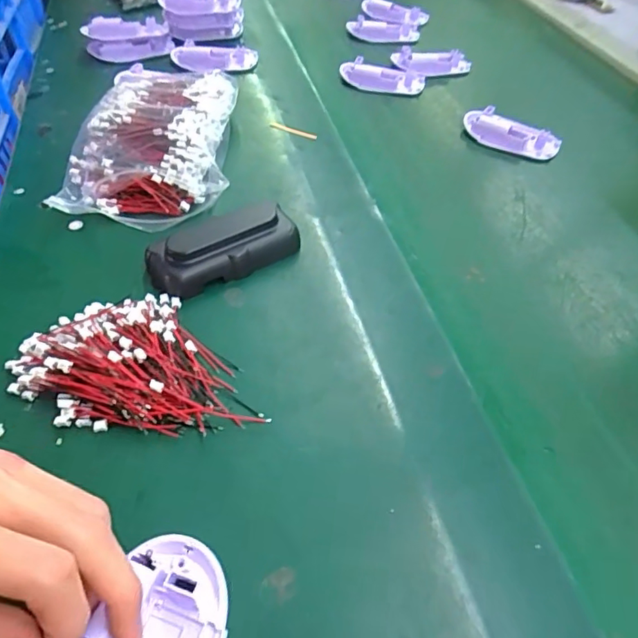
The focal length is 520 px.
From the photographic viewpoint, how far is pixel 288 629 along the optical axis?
229 millimetres

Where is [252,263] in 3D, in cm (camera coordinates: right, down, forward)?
(-4.8, -4.0, 37.2)

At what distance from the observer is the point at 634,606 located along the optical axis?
242 millimetres

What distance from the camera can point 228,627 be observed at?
0.226m

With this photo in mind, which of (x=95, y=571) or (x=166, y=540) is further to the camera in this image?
(x=166, y=540)

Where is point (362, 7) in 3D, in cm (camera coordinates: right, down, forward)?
(6.1, -43.5, 72.5)

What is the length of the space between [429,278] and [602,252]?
15.0cm

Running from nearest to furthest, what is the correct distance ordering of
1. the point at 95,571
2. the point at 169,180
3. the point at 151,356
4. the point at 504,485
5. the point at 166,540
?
1. the point at 95,571
2. the point at 166,540
3. the point at 504,485
4. the point at 151,356
5. the point at 169,180

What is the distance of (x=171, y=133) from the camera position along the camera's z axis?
431 millimetres

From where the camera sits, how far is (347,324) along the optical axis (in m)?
0.345

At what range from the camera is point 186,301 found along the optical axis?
0.354 meters

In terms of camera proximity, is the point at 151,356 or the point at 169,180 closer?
the point at 151,356

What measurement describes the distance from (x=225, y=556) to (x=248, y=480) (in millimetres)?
40

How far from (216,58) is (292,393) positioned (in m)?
0.448

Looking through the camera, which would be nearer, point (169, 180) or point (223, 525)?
point (223, 525)

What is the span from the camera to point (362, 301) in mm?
360

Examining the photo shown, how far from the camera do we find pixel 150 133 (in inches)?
16.96

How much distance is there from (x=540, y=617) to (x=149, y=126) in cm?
43.1

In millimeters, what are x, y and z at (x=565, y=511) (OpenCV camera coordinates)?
(129, 100, 271)

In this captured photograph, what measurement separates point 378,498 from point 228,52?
0.538 m

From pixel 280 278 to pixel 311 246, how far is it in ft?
0.130

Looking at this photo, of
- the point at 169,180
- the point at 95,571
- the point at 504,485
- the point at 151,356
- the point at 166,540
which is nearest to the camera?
the point at 95,571

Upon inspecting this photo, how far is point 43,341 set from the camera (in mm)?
319
